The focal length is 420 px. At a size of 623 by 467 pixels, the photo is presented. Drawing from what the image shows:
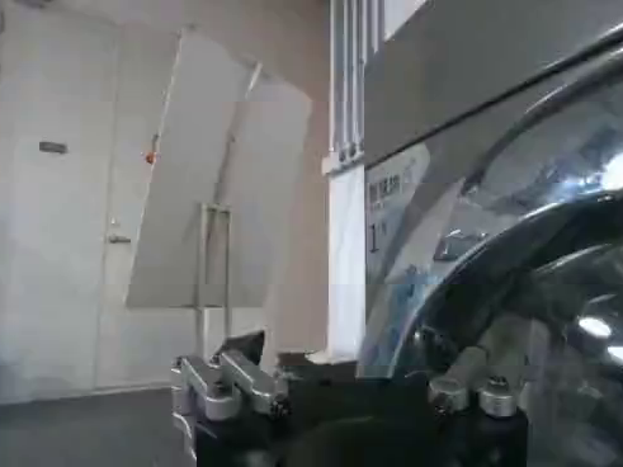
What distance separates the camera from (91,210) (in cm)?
311.3

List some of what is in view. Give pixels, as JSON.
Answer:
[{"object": "door", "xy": [425, 279]}]

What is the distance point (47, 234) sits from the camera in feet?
9.777

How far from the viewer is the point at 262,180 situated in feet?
5.438

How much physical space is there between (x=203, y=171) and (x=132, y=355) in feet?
7.141

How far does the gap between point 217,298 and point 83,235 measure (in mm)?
1952

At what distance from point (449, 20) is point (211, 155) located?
1177 mm

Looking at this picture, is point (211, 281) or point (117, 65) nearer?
point (211, 281)

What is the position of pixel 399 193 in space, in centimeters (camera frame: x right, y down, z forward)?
(9.5, -4.3, 45.5)

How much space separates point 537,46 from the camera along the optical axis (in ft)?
1.038

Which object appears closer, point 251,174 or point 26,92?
point 251,174

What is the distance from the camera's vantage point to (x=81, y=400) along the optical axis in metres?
2.837

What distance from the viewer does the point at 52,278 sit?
2956 millimetres

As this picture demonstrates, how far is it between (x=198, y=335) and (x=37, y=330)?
200.9 centimetres

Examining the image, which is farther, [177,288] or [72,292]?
[72,292]

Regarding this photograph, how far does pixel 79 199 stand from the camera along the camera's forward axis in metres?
3.088

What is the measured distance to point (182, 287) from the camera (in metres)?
1.512

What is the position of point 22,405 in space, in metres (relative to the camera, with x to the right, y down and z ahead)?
(-1.844, 1.096, 2.706)
